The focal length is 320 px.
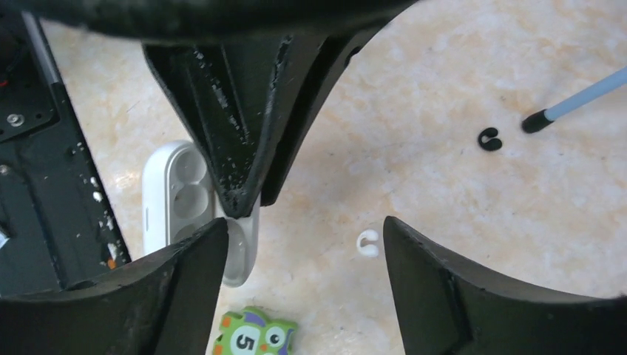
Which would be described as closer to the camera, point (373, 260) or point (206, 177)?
point (206, 177)

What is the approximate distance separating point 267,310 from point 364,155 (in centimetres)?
18.7

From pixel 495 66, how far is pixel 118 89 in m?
0.437

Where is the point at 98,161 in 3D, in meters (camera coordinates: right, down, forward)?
(-0.232, -0.020, 0.341)

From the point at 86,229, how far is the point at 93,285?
12.23 inches

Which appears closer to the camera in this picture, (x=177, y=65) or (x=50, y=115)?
(x=177, y=65)

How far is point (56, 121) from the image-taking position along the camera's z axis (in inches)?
13.70

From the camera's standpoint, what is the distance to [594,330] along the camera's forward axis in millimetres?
43

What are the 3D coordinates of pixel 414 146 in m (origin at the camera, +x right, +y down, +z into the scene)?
(0.110, -0.036, 0.351)

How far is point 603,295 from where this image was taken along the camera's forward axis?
31.9 cm

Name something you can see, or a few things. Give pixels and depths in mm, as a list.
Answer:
- black earbud (489, 139): 352 mm
- white charging case (182, 199): 130 mm

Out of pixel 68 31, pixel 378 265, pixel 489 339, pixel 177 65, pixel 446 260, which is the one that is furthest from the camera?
pixel 68 31

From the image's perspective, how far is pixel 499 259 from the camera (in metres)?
0.326

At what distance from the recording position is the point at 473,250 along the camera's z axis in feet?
1.073

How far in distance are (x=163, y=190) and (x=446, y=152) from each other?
0.307 m

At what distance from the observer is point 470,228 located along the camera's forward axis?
0.332 m

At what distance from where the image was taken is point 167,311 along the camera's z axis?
0.084 meters

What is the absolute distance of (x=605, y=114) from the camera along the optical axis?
36.3 cm
